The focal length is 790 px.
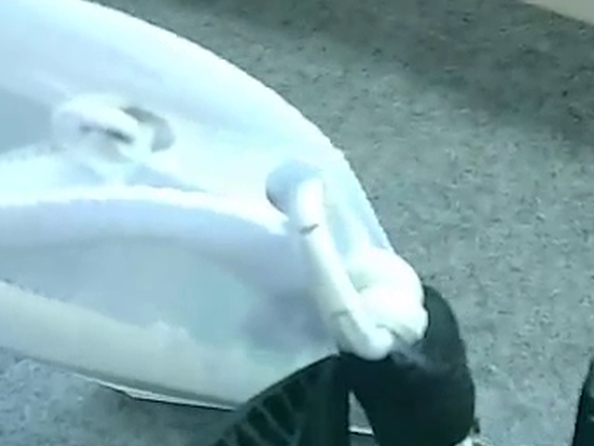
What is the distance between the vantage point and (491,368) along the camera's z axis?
0.292 metres

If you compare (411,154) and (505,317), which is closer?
(505,317)

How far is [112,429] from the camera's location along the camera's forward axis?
11.57 inches

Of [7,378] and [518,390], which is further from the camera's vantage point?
[7,378]

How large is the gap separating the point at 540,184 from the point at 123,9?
0.966 feet

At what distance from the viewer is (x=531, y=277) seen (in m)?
0.323

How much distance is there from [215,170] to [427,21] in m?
0.381

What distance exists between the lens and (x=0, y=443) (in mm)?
298

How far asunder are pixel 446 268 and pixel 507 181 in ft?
0.207

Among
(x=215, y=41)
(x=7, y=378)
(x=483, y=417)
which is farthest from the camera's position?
(x=215, y=41)

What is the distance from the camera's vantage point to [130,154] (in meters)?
0.121

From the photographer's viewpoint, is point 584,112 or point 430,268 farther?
point 584,112

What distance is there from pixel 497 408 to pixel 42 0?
219 mm

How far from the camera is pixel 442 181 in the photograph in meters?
0.371

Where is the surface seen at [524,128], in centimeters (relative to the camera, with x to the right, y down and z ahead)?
(11.6, -4.9, 39.2)

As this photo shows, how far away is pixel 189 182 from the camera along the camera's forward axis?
4.72 inches

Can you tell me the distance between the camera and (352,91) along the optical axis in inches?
16.97

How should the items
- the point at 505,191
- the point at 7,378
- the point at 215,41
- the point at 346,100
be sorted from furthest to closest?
the point at 215,41, the point at 346,100, the point at 505,191, the point at 7,378

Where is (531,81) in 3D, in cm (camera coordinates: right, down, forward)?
(12.8, -7.8, 41.9)

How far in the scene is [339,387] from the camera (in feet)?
0.396

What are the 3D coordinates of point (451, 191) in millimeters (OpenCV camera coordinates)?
(73, -15, 366)

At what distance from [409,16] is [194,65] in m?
0.385

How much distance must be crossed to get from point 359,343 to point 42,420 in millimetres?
218
